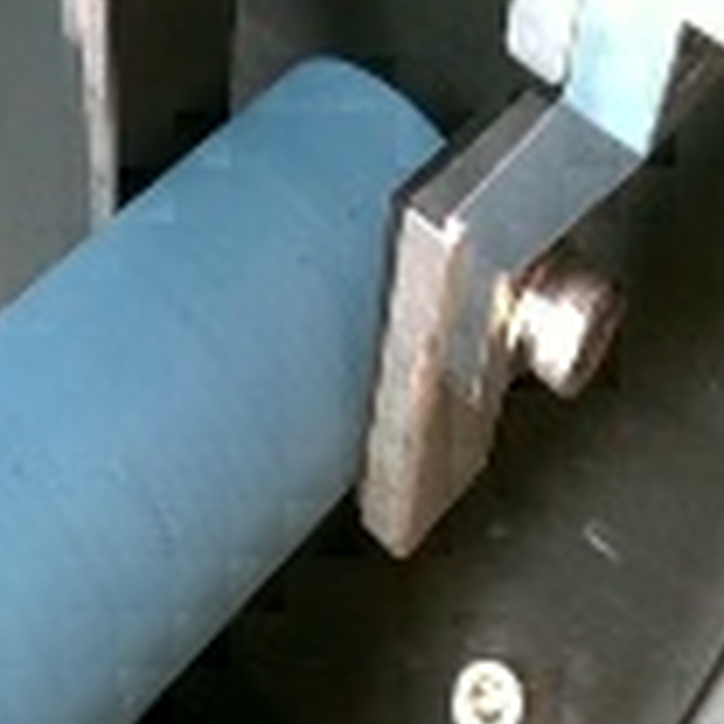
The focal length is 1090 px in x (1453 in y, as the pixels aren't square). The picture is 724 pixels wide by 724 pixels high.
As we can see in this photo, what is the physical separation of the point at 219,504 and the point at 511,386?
0.186ft

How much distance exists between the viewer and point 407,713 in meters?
0.172

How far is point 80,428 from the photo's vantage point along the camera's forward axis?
12.5cm

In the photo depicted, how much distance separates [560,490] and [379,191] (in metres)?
0.045

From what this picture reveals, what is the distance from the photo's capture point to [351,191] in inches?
5.78

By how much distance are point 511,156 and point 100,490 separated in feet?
0.171

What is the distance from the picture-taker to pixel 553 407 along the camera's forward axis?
6.62 inches

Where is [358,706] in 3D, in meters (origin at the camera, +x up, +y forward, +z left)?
(-0.042, 0.176, 0.000)

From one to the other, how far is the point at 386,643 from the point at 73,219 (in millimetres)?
96

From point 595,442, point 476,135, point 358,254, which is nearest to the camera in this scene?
point 476,135

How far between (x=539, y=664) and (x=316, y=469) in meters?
0.046

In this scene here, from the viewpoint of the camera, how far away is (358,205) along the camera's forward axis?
14.6 cm

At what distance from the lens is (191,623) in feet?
0.433

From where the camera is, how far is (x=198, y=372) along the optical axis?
0.431 feet

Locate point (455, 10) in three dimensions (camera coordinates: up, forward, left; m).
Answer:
(0.037, 0.163, -0.013)

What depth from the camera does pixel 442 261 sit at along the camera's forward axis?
0.377 ft

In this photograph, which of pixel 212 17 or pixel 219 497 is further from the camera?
pixel 212 17

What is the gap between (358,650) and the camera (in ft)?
0.581

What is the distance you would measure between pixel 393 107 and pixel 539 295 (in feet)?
0.137

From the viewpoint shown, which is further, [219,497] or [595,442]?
[595,442]

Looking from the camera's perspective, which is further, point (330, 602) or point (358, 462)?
point (330, 602)

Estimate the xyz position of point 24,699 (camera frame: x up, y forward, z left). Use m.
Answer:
(-0.028, 0.115, 0.037)

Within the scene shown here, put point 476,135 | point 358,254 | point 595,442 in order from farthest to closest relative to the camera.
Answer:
point 595,442 > point 358,254 > point 476,135
